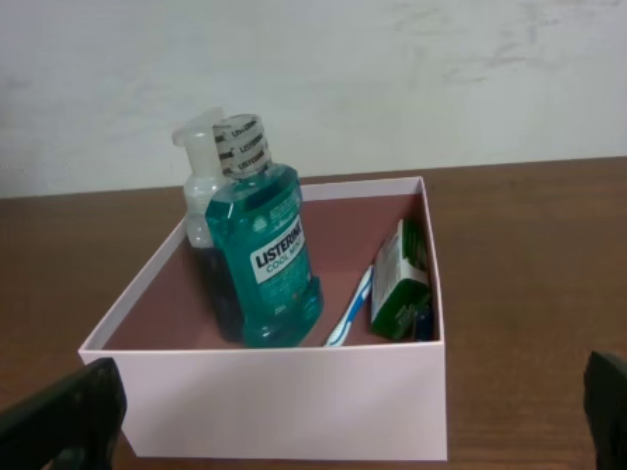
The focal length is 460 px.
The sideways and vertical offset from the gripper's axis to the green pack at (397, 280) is 3.8 cm right and 10.5 cm down.
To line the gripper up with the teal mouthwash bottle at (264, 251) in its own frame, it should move 5.2 cm left and 7.6 cm down.
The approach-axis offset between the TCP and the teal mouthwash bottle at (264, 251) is 19.3 cm.
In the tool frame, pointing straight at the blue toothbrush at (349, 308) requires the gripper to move down.
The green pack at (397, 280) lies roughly 23.3 cm from the fingertips.
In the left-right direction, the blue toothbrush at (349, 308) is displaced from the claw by 0.5 cm right.
